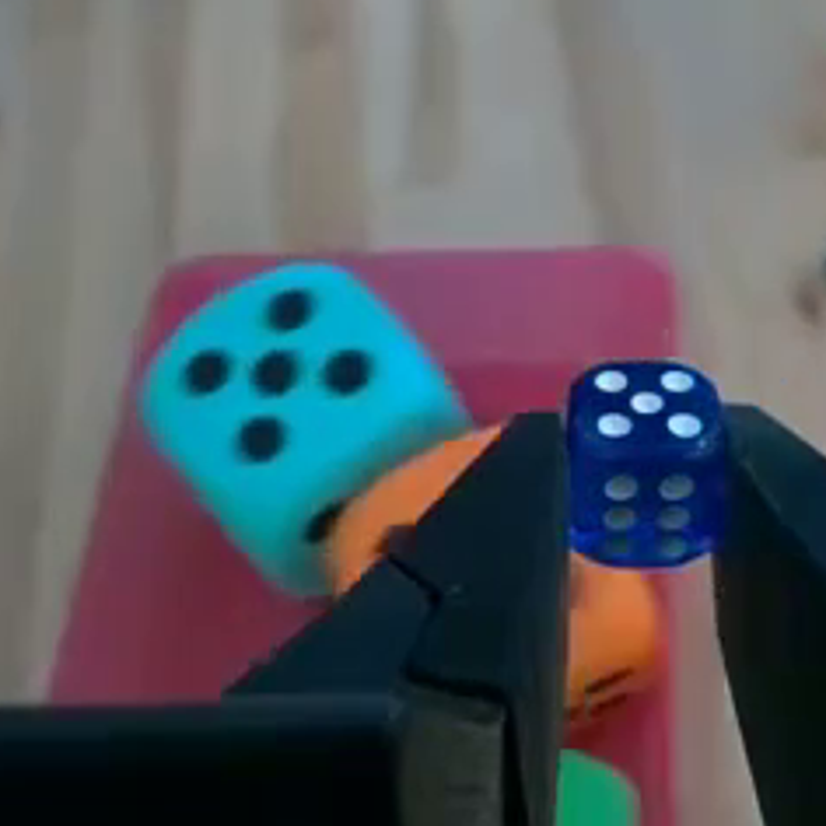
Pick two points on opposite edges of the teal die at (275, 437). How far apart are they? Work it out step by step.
Real size ≈ 8.1 cm
Edge pixels: (203, 503), (400, 324)
Size in the image = √((400 - 203)² + (503 - 324)²) = 266 px
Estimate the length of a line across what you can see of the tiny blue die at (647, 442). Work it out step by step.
Real size ≈ 1.8 cm
Edge pixels: (647, 362), (647, 565)
Size in the image = 565 - 362 = 203 px
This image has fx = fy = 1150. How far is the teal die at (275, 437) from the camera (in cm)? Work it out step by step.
Depth = focal length · real size / size in the image = 1150 · 8.1 / 266 = 35.0 cm
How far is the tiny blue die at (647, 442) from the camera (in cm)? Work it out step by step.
Depth = focal length · real size / size in the image = 1150 · 1.8 / 203 = 10.2 cm
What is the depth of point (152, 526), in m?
0.429
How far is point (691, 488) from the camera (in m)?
0.101
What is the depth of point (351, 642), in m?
0.064
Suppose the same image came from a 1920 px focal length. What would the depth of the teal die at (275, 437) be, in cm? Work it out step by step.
Depth = focal length · real size / size in the image = 1920 · 8.1 / 266 = 58.5 cm
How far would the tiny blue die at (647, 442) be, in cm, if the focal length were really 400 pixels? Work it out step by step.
Depth = focal length · real size / size in the image = 400 · 1.8 / 203 = 3.5 cm
